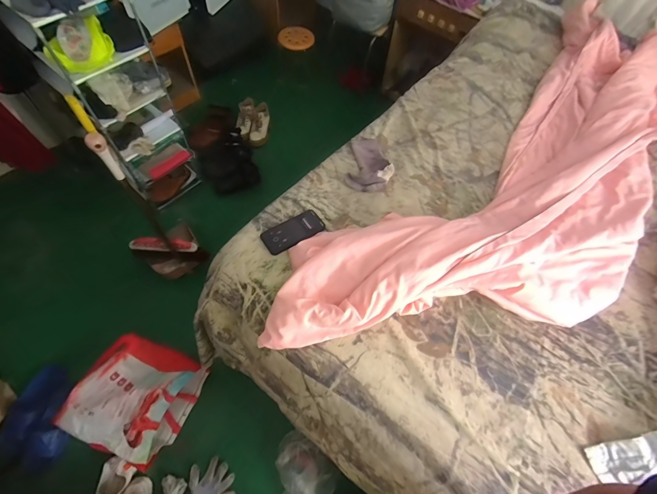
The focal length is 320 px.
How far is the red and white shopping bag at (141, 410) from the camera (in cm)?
116.1
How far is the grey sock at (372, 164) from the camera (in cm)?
98.1
